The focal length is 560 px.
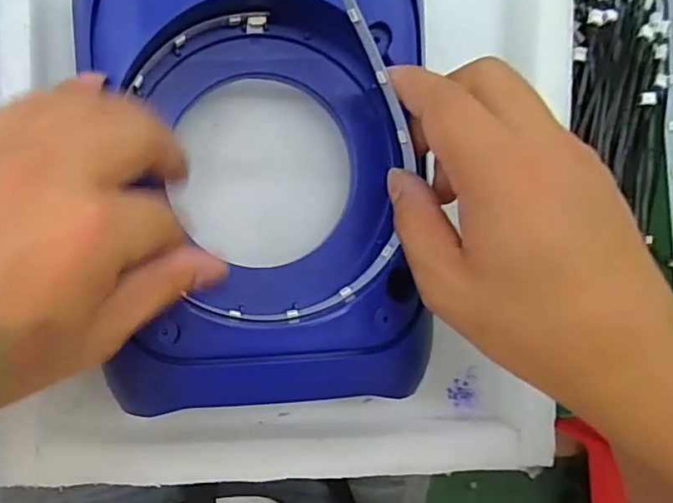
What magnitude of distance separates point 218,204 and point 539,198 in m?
0.169

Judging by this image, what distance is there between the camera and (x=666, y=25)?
39.3 centimetres

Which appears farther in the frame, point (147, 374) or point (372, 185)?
point (372, 185)

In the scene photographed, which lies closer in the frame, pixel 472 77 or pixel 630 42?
pixel 472 77

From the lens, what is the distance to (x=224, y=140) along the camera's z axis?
0.998 feet

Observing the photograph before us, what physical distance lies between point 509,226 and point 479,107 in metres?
0.050

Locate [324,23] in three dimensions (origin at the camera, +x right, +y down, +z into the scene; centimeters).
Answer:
(-0.9, -10.9, 28.3)

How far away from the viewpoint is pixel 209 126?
30.0 cm

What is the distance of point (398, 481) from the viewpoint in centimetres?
49.6

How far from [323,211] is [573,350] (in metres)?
0.150

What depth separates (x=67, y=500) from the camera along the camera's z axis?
1.304 feet

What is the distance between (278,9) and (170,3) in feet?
0.180

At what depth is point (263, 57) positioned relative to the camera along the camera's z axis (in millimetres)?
285

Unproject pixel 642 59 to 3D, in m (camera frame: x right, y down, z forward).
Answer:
(0.172, -0.111, 0.379)

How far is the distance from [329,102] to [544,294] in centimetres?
14.6

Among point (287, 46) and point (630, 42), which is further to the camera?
point (630, 42)

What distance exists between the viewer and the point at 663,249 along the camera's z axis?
1.293 ft

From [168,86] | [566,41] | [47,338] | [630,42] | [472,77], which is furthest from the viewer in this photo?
[630,42]

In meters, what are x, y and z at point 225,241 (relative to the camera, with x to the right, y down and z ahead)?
(-0.065, -0.006, 0.311)

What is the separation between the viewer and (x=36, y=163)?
6.36 inches

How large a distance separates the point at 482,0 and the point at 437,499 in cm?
110.8

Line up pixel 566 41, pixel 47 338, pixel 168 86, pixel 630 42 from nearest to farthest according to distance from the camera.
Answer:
pixel 47 338, pixel 168 86, pixel 566 41, pixel 630 42

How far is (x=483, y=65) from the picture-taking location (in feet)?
0.797
